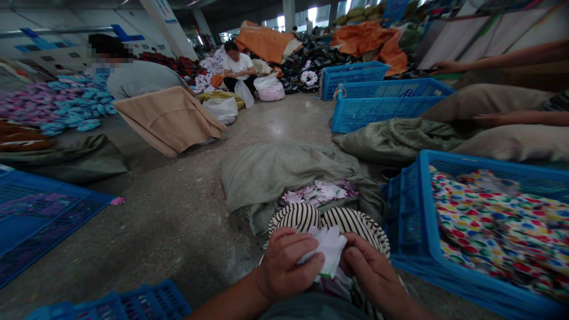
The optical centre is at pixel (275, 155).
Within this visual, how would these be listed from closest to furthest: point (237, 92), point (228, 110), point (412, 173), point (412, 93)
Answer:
1. point (412, 173)
2. point (412, 93)
3. point (228, 110)
4. point (237, 92)

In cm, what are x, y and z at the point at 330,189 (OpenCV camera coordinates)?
(28.2, 23.1, 69.5)

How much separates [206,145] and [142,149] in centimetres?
86.7

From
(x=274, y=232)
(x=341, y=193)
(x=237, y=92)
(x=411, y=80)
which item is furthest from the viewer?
(x=237, y=92)

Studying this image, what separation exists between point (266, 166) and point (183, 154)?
1.044m

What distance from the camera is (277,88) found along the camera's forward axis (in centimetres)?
199.8

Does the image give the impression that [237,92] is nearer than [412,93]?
No

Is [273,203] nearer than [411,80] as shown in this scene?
Yes

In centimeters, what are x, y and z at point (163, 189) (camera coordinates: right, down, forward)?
(-85.1, 34.4, 103.3)

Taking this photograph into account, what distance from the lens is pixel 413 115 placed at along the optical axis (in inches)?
37.11

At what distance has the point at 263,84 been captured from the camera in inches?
76.12

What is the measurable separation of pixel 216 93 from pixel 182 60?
8.374 ft

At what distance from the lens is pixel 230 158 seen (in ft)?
3.137

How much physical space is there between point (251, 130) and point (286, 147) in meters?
0.822

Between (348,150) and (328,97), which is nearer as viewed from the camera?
(348,150)

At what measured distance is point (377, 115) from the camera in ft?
3.608

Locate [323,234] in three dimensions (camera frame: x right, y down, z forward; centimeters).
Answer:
(7.2, 15.4, 20.2)

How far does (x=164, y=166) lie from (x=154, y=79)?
89.8cm

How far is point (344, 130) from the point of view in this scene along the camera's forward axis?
128.3cm

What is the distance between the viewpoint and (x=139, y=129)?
96.8 cm

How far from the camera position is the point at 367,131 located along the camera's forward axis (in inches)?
33.88

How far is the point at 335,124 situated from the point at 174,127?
136.2 cm

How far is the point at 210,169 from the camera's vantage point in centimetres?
113.9
